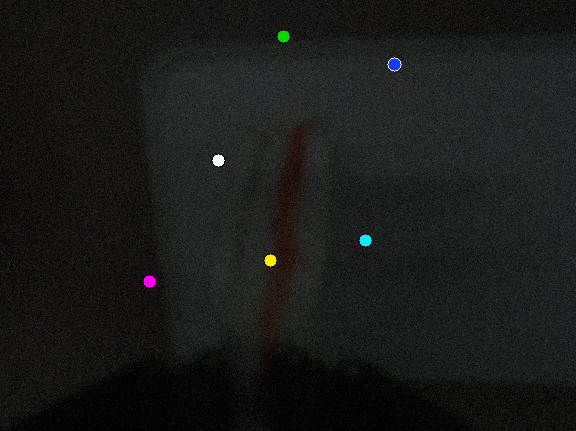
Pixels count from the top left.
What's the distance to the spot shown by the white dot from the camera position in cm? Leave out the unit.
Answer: 27.2
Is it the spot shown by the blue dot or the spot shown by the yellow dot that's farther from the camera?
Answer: spot shown by the blue dot
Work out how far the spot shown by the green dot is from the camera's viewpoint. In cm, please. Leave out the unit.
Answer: 24.5
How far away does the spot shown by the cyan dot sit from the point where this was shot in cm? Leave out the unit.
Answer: 27.9
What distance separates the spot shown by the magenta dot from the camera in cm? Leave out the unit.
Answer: 30.7
